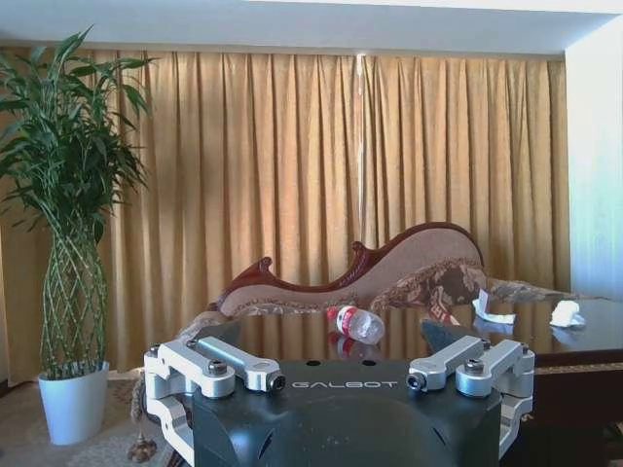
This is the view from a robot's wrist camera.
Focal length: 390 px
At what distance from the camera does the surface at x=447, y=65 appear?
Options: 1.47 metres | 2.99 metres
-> 2.99 metres
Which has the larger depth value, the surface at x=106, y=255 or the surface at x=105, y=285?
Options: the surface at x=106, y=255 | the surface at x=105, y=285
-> the surface at x=106, y=255
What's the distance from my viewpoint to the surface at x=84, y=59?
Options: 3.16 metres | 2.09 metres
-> 2.09 metres
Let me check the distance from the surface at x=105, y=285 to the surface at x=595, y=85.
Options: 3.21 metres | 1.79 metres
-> 3.21 metres
